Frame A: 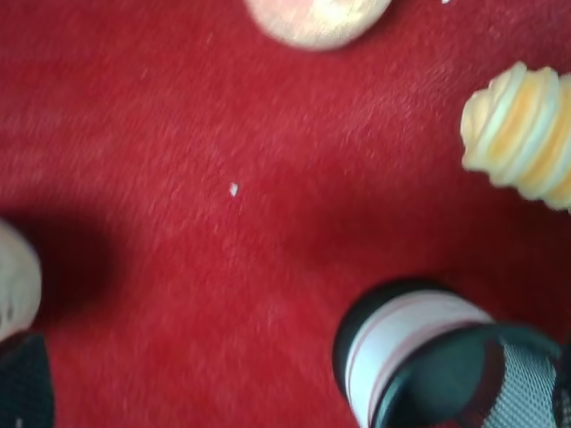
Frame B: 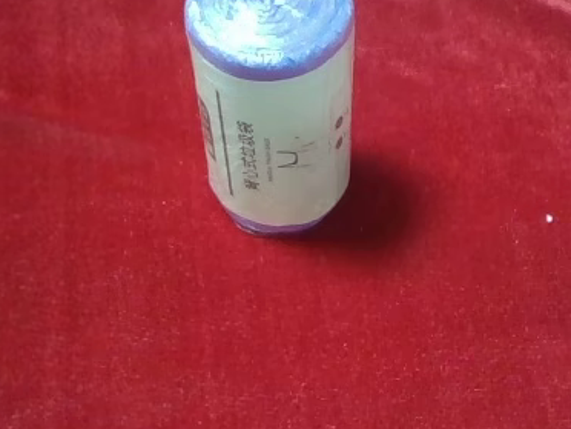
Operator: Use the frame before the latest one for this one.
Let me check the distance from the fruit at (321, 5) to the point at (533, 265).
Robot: 18.4 cm
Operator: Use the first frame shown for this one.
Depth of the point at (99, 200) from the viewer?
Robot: 30.0 cm
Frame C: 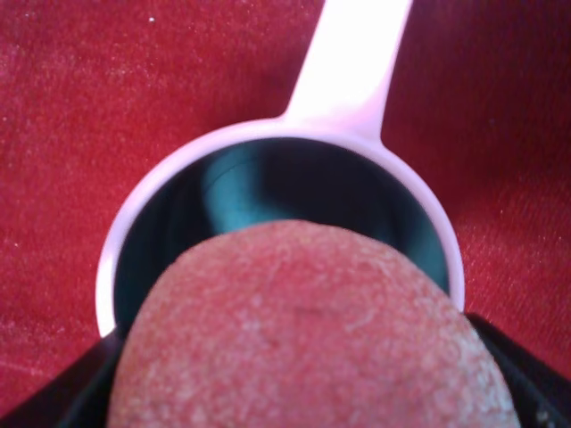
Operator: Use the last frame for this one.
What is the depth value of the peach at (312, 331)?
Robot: 8.0 cm
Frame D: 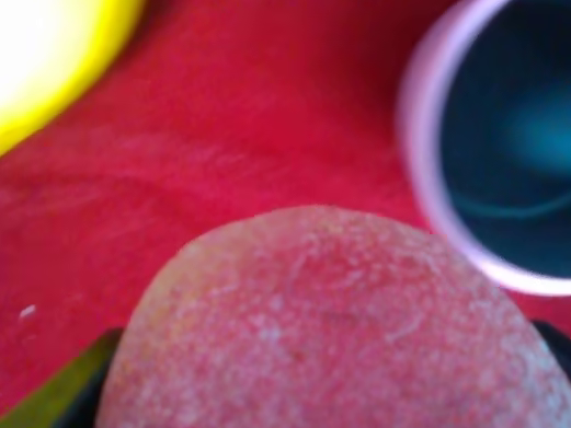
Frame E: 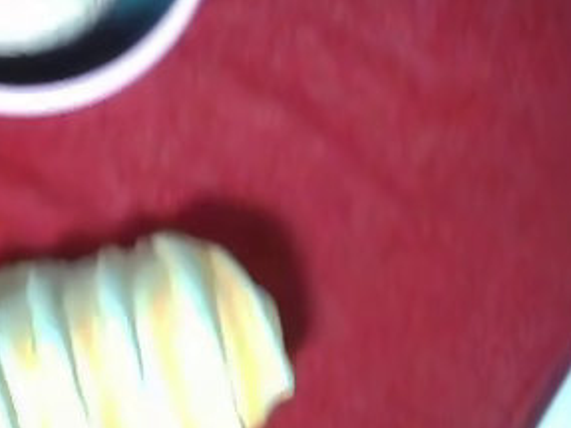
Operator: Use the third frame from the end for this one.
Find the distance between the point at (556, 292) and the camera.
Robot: 19.7 cm
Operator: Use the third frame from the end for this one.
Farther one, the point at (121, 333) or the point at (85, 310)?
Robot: The point at (85, 310)
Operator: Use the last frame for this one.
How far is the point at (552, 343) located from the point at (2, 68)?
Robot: 18.6 cm
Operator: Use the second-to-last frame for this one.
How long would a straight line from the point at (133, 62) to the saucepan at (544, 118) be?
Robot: 13.5 cm
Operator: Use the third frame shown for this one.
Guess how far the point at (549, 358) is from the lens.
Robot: 20.3 cm
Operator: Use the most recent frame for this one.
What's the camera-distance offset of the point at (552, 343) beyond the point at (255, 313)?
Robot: 5.4 cm
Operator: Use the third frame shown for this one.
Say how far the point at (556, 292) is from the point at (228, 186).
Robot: 12.4 cm
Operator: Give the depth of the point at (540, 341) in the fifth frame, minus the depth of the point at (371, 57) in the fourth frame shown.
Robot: 15.1 cm
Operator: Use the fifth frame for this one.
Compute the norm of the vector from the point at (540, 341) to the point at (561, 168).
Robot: 5.2 cm
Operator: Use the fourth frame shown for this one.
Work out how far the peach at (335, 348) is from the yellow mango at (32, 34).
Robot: 14.8 cm
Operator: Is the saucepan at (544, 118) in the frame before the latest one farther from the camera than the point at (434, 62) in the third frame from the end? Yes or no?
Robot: Yes
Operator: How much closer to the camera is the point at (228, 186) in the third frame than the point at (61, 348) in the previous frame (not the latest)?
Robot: 8.2 cm
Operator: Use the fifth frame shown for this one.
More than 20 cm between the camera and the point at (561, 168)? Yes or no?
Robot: Yes
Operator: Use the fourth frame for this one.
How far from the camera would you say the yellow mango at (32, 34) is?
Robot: 18.4 cm
